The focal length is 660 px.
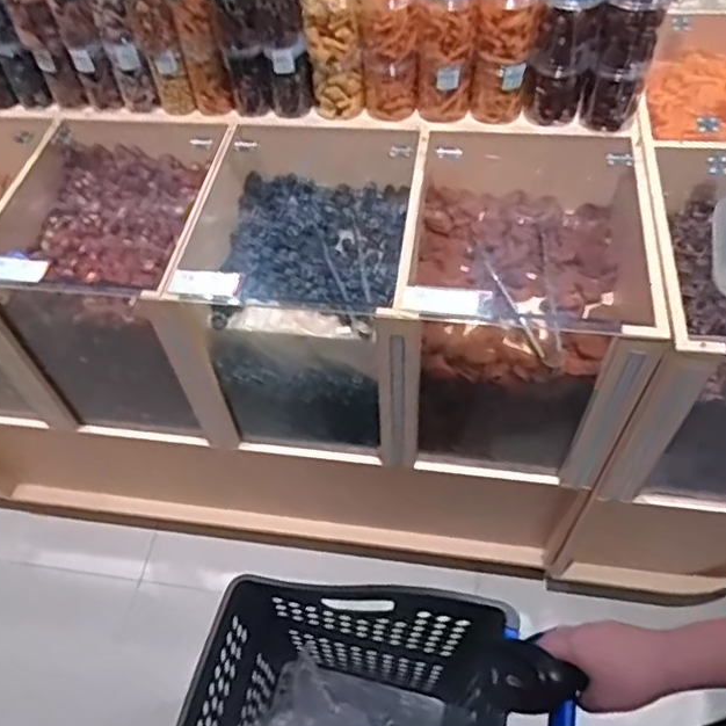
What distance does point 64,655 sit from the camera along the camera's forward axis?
1.56 meters

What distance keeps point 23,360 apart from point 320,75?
27.03 inches

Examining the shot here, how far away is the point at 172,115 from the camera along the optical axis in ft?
3.87

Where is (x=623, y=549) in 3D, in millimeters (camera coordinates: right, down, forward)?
(568, 407, 1465)

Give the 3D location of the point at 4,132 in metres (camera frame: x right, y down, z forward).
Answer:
(-0.689, -0.441, 1.262)

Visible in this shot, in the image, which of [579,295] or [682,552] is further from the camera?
[682,552]

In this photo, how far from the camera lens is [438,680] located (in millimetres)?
1394

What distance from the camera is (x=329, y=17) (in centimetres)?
101.1

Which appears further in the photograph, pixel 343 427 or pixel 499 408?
pixel 343 427

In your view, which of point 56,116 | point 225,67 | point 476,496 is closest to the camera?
point 225,67

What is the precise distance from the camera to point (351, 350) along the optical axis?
3.427ft

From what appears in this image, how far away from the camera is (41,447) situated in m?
1.55

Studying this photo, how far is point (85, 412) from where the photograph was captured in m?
1.24

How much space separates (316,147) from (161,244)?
0.33 meters

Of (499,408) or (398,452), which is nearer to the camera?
(499,408)

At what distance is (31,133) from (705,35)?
129.3cm

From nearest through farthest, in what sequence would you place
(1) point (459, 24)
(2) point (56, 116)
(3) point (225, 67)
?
1. (1) point (459, 24)
2. (3) point (225, 67)
3. (2) point (56, 116)

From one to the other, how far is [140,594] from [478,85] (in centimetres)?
139.1

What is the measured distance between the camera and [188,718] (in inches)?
40.30

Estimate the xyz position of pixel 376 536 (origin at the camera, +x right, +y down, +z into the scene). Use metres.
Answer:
(0.031, 0.414, 1.576)

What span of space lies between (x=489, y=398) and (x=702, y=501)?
43.4cm

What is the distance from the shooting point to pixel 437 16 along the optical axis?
1.00m

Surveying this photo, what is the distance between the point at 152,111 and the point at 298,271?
0.41 m
